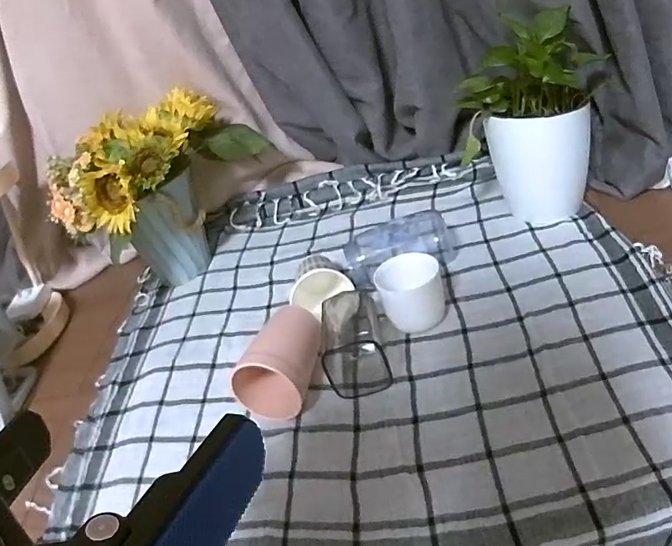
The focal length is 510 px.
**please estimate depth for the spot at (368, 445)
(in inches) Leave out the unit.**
16.8

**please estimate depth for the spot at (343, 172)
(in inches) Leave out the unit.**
32.4

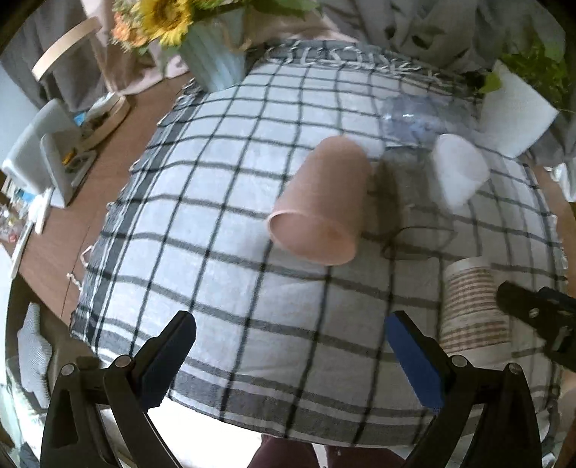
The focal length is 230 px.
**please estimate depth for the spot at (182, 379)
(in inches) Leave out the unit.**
6.5

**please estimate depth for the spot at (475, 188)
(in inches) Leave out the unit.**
6.9

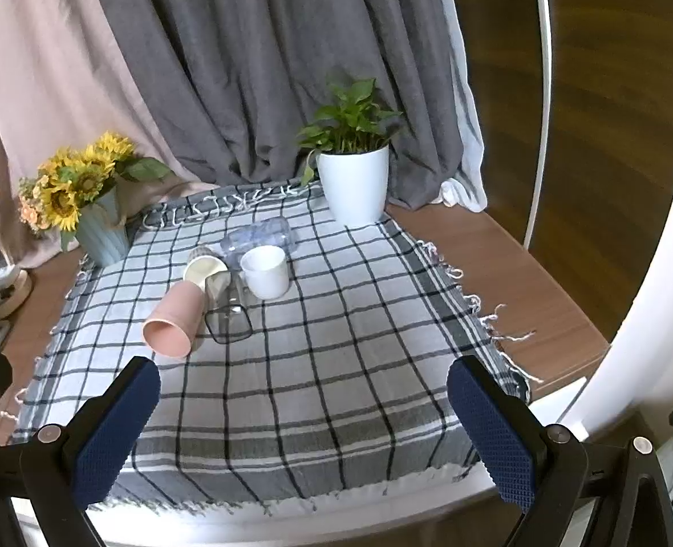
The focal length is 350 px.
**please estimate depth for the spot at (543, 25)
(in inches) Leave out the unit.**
13.6

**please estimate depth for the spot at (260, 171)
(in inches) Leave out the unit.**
30.9

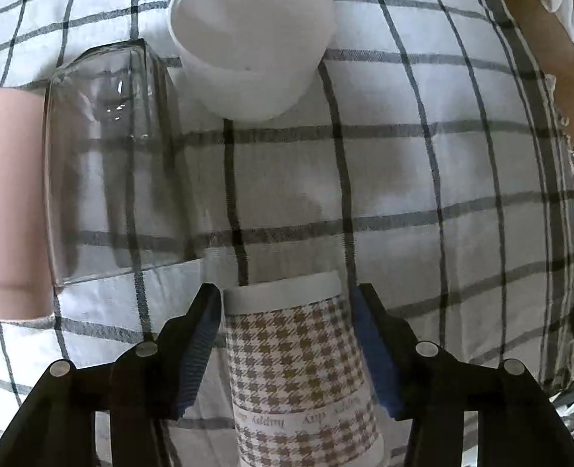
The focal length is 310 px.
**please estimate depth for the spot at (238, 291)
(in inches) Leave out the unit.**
4.4

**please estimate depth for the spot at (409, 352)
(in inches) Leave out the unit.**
3.0

